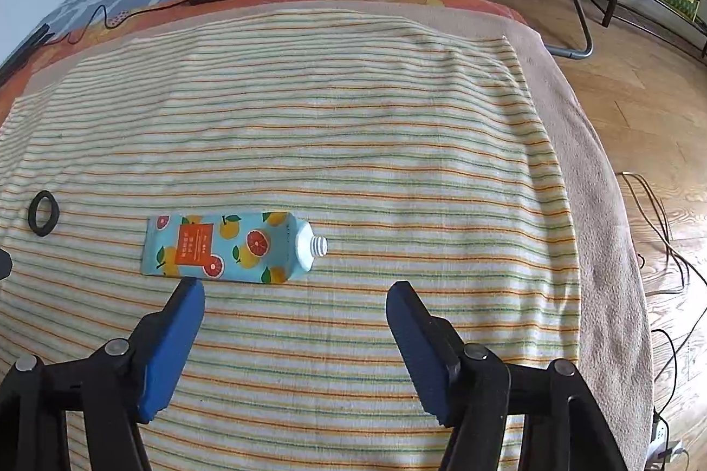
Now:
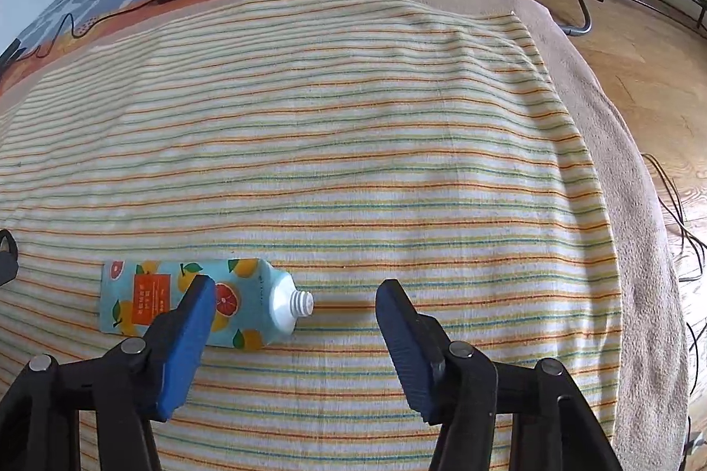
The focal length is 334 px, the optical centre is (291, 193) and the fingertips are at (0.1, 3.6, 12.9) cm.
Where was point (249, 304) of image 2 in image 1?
[277, 246]
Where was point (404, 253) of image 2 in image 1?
[397, 218]
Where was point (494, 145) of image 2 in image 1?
[474, 143]
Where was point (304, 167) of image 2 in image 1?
[322, 150]
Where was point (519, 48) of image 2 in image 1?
[505, 68]
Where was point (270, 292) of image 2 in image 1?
[295, 236]
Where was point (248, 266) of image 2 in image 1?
[278, 217]
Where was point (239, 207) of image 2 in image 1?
[269, 176]
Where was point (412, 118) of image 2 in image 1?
[409, 118]
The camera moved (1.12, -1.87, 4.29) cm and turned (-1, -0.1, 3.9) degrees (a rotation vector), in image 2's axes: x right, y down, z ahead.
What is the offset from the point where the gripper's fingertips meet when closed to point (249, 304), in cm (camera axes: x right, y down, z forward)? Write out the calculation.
Same point in image 1: (277, 246)
Lens distortion: small
Corrected for the turn = (277, 246) rotated by (1, 0.1, -3.9) degrees = (281, 241)
Disparity in y = 241 - 304 = -63 px
Pixels from centre = 241 - 193 = 48 px
Depth = (focal length * move down - pixels from centre * move ahead) / disparity = (334 * (-1.87) - 48 * 4.29) / (-63) = (-624.58 - 205.92) / (-63) = -830.5 / (-63) = 13.2 cm
Right of the camera: about -1.8 cm
Down from the camera: about 4.6 cm
From the fingertips = (right, down, depth) - fingertips = (-1.8, 4.6, 13.2) - (0.1, 3.6, 12.9) = (-1.9, 1.0, 0.3) cm
If I closed now, would that point be between the fingertips? yes
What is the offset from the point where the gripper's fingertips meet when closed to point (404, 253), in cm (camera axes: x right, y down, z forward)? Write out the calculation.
Same point in image 1: (397, 218)
Lens distortion: small
Corrected for the turn = (397, 218) rotated by (1, 0.1, -3.9) degrees = (399, 205)
Disparity in y = 205 - 253 = -48 px
Pixels from centre = 205 - 193 = 12 px
Depth = (focal length * move down - pixels from centre * move ahead) / disparity = (334 * (-1.87) - 12 * 4.29) / (-48) = (-624.58 - 51.48) / (-48) = -676.06 / (-48) = 14.1 cm
Right of the camera: about 5.0 cm
Down from the camera: about 2.6 cm
From the fingertips = (right, down, depth) - fingertips = (5.0, 2.6, 14.1) - (0.1, 3.6, 12.9) = (4.9, -1.0, 1.2) cm
If I closed now, would that point be between the fingertips? maybe
